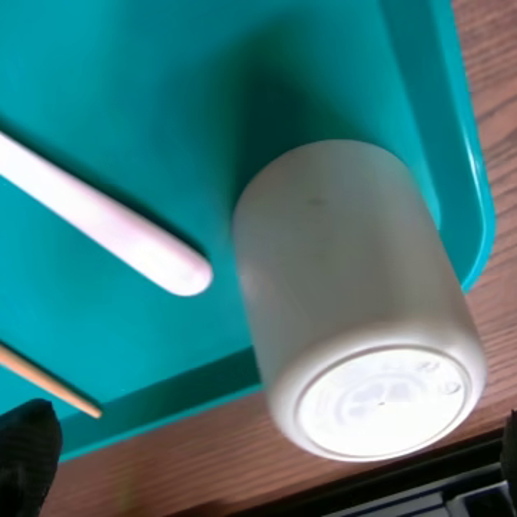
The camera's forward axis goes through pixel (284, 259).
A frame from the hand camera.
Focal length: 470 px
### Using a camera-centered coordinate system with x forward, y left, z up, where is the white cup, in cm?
[10.7, -2.1, -2.3]

